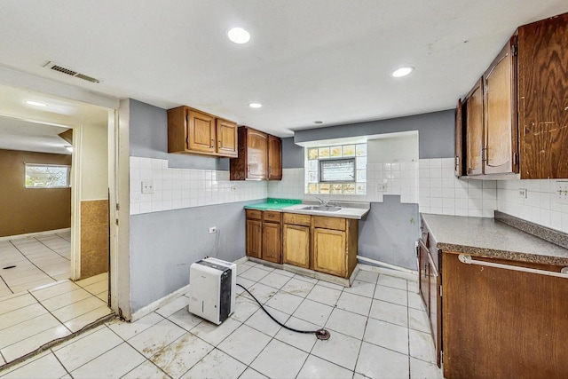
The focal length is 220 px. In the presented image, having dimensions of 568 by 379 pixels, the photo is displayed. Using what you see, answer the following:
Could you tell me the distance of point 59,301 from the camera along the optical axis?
7.66 feet

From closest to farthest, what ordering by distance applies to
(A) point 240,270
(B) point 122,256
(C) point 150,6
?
(C) point 150,6, (B) point 122,256, (A) point 240,270

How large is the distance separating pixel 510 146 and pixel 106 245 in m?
4.34

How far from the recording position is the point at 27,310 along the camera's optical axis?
218cm

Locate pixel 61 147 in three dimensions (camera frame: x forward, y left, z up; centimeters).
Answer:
(471, 481, 90)

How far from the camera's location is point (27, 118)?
239cm

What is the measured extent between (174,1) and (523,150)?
187 centimetres

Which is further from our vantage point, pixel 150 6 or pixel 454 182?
pixel 454 182

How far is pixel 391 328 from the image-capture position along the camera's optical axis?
6.29 ft

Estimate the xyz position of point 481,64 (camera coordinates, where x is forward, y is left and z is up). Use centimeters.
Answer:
(152, -138, 87)

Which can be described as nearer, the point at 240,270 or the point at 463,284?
the point at 463,284

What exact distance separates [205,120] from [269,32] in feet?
5.23

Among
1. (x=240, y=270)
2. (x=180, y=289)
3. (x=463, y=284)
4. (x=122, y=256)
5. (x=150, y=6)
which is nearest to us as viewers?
(x=150, y=6)

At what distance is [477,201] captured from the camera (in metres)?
2.32

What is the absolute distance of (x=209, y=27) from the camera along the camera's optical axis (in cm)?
113

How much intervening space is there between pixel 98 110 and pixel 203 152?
46.0 inches

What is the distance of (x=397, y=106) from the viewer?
234 cm

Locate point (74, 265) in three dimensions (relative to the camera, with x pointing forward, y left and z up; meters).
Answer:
(2.80, 2.70, -0.98)

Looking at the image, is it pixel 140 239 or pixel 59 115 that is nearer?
pixel 140 239

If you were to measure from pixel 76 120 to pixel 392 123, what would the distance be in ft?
12.9

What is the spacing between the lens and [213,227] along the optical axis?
9.72 feet

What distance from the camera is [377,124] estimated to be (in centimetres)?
280

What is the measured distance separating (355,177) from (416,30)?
7.54 feet
